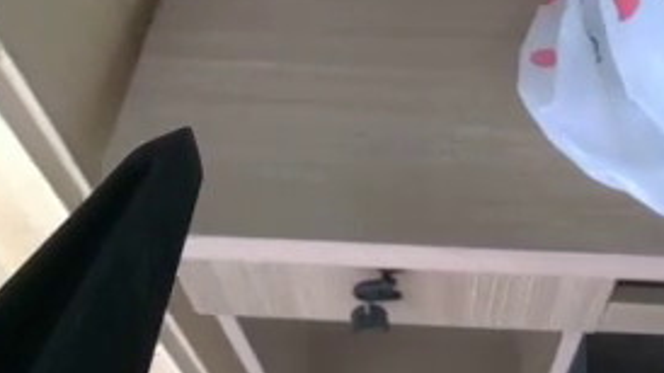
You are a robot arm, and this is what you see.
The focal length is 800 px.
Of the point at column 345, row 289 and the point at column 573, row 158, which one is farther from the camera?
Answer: The point at column 345, row 289
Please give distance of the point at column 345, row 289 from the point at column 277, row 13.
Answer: Around 19.5 cm
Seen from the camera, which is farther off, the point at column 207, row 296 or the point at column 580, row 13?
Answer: The point at column 207, row 296
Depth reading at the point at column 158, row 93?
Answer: Around 53.1 cm
